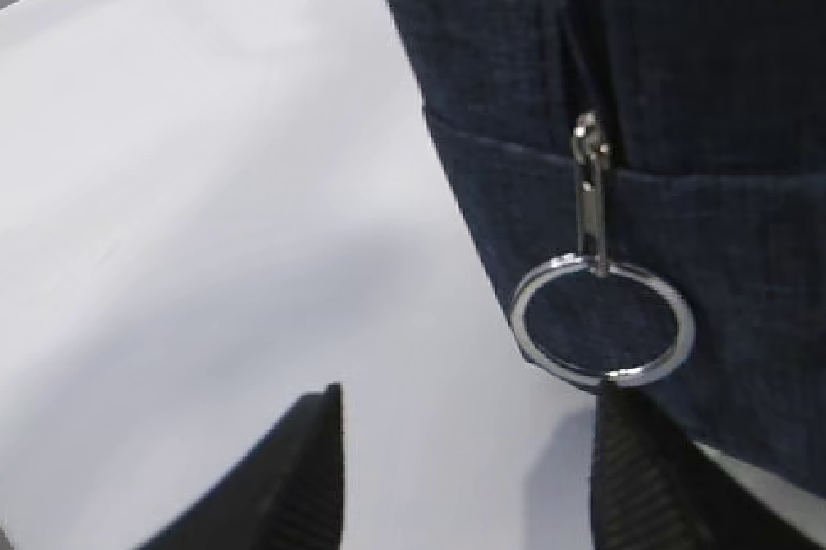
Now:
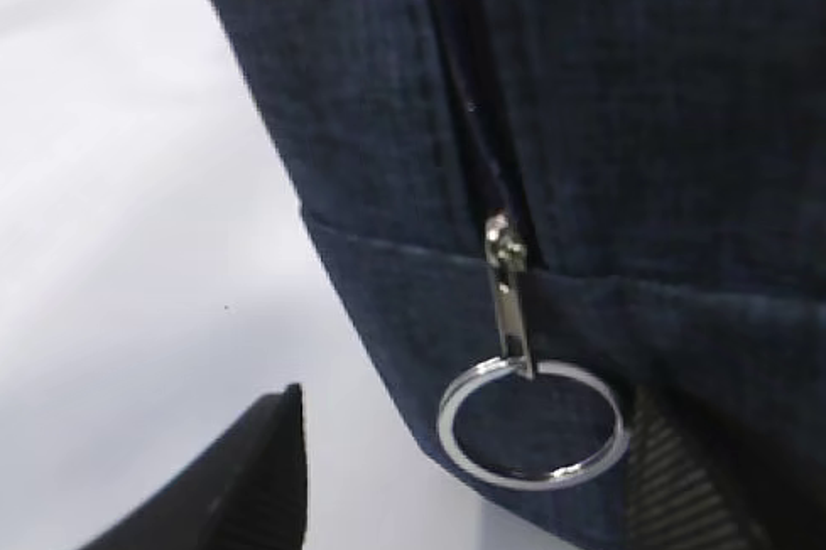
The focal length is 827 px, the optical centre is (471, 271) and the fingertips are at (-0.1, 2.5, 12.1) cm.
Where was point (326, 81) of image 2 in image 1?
out of view
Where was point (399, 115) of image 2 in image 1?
[510, 11]
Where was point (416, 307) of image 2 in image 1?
[515, 204]
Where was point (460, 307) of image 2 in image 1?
[552, 206]
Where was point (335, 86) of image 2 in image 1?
out of view
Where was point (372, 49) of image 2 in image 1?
out of view
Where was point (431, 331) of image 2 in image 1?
[528, 228]
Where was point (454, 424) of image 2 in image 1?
[525, 315]
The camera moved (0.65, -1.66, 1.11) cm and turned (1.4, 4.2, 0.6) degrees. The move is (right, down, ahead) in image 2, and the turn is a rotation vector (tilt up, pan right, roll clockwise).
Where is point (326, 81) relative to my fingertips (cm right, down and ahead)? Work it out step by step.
Match in image 1: out of view, so can't triangulate
Estimated depth ~ 11.3 cm
Right of the camera = (x - centre x) * depth / focal length = (326 - 471) * 11.3 / 827 = -2.0 cm
Down from the camera = (y - centre y) * depth / focal length = (81 - 271) * 11.3 / 827 = -2.6 cm
From the fingertips = (right, down, depth) - fingertips = (-2.0, -2.6, 11.3) - (-0.1, 2.5, 12.1) = (-1.9, -5.1, -0.8) cm
Between the fingers? no
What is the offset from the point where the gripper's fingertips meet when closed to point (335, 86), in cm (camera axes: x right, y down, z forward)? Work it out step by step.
Match in image 1: out of view, so can't triangulate
Estimated depth ~ 11.3 cm
Right of the camera = (x - centre x) * depth / focal length = (335 - 471) * 11.3 / 827 = -1.9 cm
Down from the camera = (y - centre y) * depth / focal length = (86 - 271) * 11.3 / 827 = -2.5 cm
From the fingertips = (right, down, depth) - fingertips = (-1.9, -2.5, 11.3) - (-0.1, 2.5, 12.1) = (-1.8, -5.0, -0.8) cm
Between the fingers? no
